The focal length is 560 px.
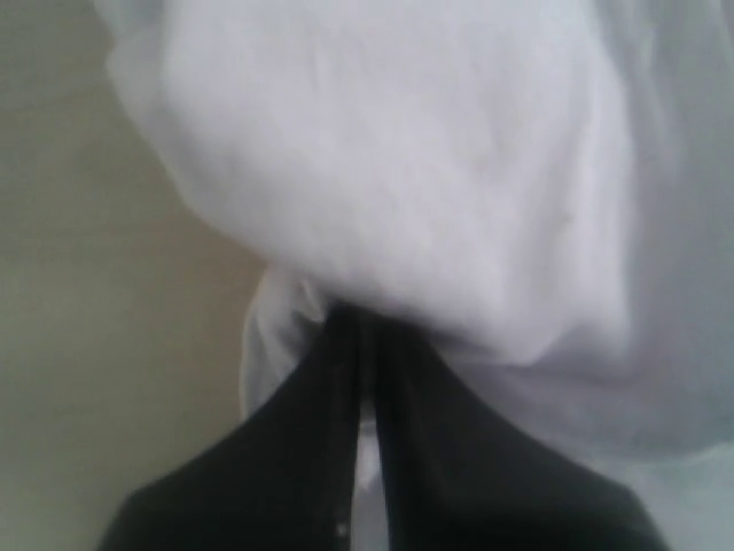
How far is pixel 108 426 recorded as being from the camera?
4.65 inches

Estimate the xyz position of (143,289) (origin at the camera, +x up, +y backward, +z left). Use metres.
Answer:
(-0.008, -0.114, 0.044)

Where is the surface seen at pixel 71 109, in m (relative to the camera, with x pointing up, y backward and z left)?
(0.027, -0.109, 0.056)

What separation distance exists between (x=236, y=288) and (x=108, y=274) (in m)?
0.025

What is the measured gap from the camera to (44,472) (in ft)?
0.394

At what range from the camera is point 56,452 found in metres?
0.119

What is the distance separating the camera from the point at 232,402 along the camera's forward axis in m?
0.118

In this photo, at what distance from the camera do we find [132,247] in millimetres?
112

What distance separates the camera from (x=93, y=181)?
11.1 centimetres

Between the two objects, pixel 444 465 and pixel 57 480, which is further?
pixel 57 480

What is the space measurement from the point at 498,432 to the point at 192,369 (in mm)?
66

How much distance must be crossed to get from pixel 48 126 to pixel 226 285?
0.045 metres

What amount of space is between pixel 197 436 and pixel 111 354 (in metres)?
0.024

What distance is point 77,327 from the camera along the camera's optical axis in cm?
11.5

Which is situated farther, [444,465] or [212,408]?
[212,408]

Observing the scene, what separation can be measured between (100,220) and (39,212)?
12 mm

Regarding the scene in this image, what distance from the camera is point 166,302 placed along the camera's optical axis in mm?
114

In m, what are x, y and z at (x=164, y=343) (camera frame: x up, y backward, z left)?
(-0.019, -0.115, 0.040)

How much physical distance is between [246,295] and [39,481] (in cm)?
5.9

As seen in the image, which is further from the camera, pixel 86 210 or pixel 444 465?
pixel 86 210

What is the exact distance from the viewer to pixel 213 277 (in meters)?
0.115
